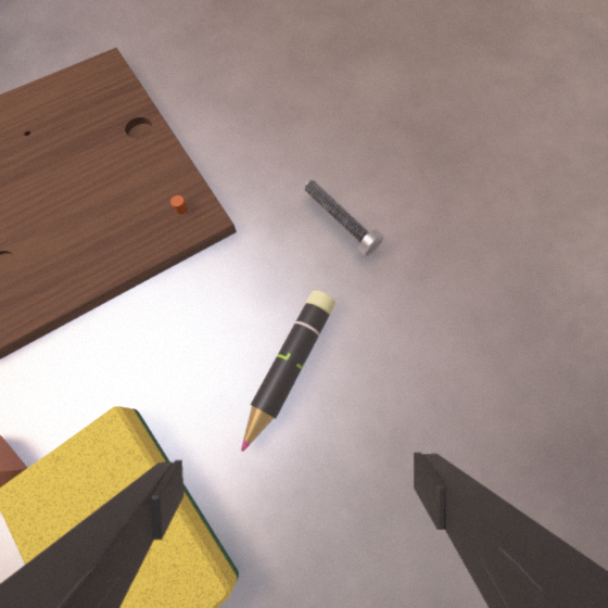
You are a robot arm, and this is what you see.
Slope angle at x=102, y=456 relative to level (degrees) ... 0
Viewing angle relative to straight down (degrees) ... 20
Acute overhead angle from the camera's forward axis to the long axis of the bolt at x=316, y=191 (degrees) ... 41
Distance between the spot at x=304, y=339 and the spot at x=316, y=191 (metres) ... 0.107
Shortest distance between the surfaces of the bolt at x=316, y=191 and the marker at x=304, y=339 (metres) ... 0.039
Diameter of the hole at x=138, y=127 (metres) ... 0.021
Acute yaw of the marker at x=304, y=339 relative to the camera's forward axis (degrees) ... 27
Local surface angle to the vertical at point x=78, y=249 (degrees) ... 90
